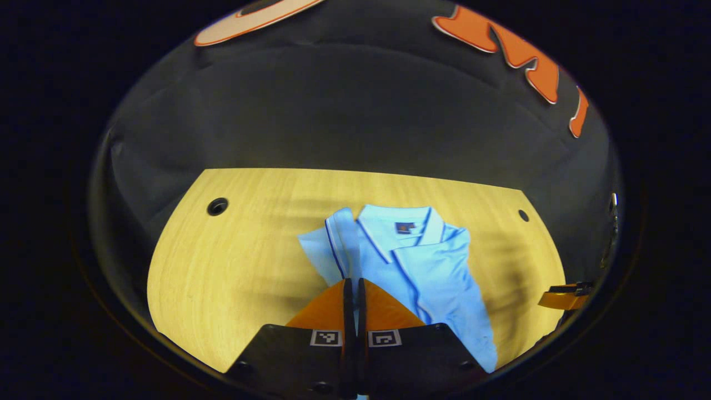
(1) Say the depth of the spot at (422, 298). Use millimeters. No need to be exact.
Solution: I'd estimate 217 millimeters.
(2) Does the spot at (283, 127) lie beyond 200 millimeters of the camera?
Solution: Yes.
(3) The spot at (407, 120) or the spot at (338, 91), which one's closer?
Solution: The spot at (338, 91) sits closer.
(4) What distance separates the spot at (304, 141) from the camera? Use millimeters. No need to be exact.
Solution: Estimated at 359 millimeters.
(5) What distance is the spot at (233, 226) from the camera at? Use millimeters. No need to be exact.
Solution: It's about 299 millimeters away.
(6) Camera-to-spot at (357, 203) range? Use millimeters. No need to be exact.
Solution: Estimated at 384 millimeters.
